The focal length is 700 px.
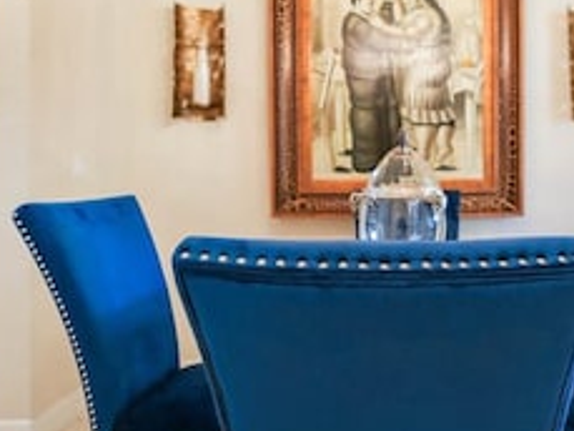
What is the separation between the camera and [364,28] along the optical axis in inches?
138

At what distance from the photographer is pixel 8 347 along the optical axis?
3110 mm

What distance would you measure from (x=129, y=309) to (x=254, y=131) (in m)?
1.77

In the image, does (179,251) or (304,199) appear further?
(304,199)

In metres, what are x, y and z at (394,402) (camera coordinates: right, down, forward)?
(0.16, 0.27, 0.99)

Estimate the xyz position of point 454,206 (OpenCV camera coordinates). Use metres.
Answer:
(0.70, -0.04, 2.81)

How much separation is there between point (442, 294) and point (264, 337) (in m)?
0.25

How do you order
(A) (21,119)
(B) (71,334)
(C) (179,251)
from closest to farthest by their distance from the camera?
(C) (179,251) < (B) (71,334) < (A) (21,119)

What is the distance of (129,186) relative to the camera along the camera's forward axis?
3786 mm

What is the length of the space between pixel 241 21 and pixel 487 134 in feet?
4.52

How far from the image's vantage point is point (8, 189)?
3.06 m

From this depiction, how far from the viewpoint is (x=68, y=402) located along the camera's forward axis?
11.1 feet

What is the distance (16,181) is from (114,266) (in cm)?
116

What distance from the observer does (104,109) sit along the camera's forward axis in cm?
360

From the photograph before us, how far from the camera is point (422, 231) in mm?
2198

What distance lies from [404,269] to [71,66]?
2.73 m

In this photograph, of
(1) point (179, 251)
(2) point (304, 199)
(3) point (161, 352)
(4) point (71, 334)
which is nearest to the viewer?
(1) point (179, 251)

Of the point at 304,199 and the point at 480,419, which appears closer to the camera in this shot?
the point at 480,419

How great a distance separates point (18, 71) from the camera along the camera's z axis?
301 cm

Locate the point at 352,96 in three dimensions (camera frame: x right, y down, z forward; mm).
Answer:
(348, -601, 3536)

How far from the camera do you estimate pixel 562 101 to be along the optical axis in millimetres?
3407

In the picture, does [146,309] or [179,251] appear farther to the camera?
[146,309]

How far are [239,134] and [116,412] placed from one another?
202 centimetres
